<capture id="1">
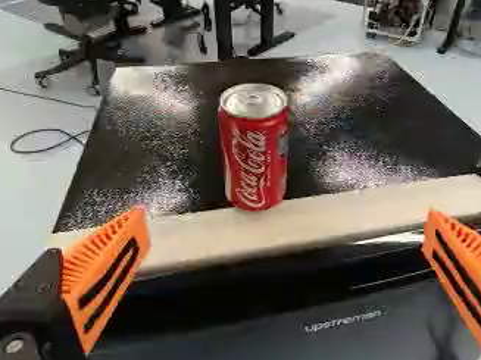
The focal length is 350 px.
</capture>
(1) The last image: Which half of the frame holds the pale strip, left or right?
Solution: right
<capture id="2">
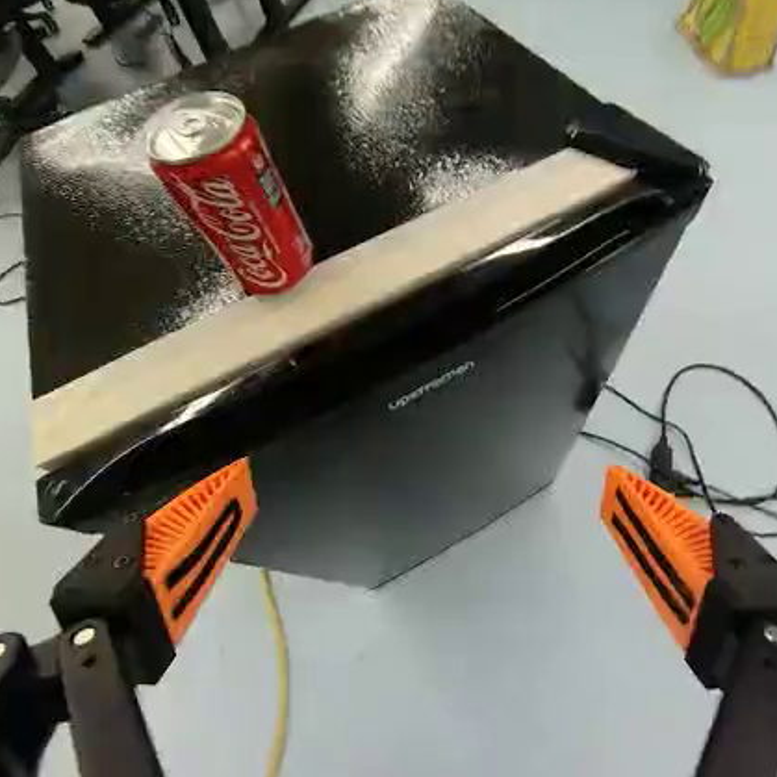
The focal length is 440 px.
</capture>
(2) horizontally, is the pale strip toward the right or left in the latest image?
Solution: left
